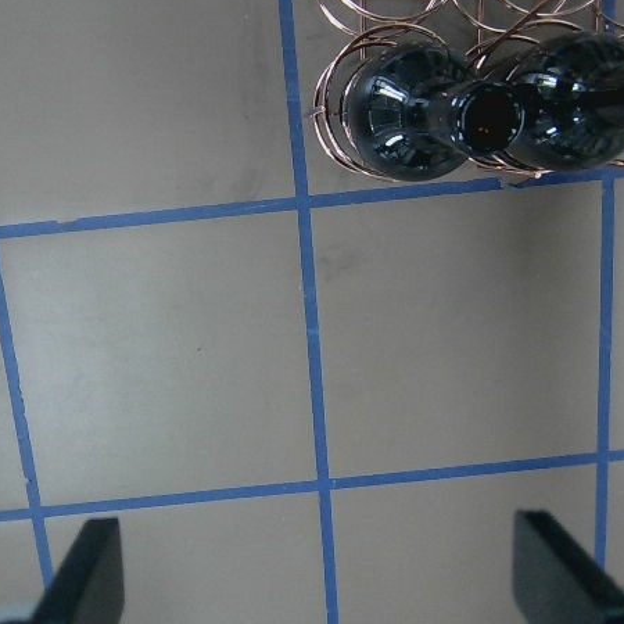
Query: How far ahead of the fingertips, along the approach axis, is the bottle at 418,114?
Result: About 158 mm, forward only.
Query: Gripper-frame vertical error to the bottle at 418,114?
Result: Go 124 mm up.
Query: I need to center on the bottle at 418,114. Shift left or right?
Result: The bottle at 418,114? right.
